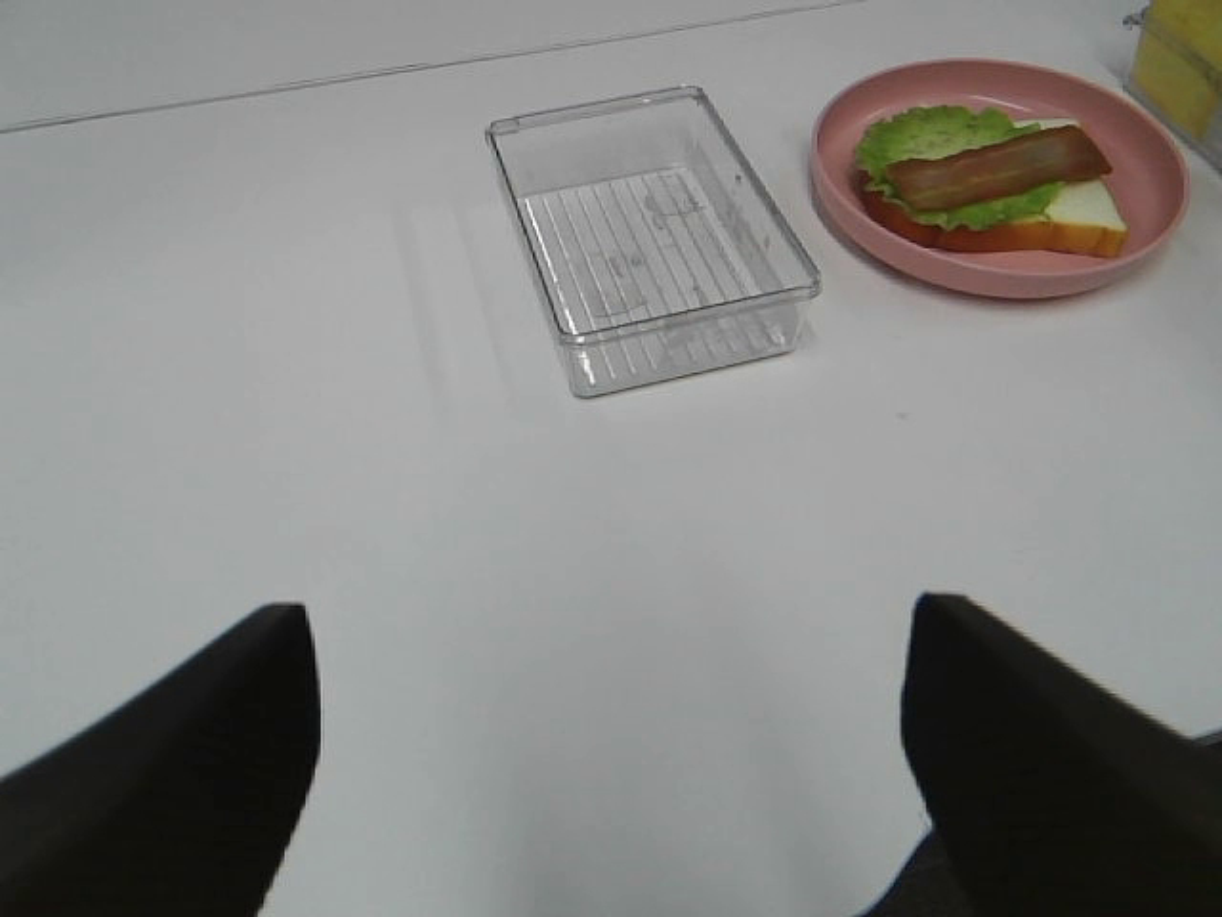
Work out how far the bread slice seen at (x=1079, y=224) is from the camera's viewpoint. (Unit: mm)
I'd estimate 517mm.
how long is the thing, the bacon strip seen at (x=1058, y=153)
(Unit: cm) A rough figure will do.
Around 12cm, longest side.
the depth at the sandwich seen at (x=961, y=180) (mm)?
Its depth is about 530mm.
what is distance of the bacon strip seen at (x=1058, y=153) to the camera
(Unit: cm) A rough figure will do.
Approximately 54cm.
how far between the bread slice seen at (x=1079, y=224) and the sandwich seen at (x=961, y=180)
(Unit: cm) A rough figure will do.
About 7cm, straight-line.
